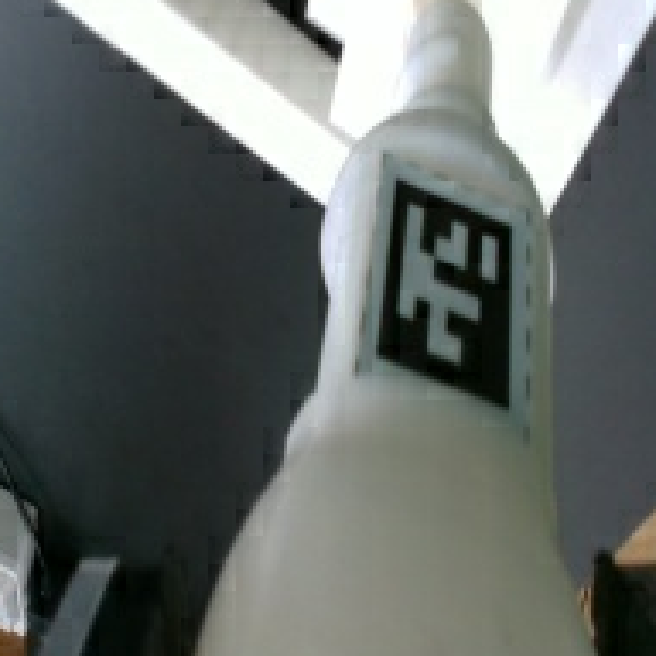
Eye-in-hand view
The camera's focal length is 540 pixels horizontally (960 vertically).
From where the camera is, is point (18, 568) the more distant one compared to point (8, 124)? yes
What distance separates point (193, 346) from the camera? In centimetres, please. A rough figure will do. Just the number. 33
In terms of depth, which comes first from the camera: point (647, 298) or point (298, 384)? point (647, 298)
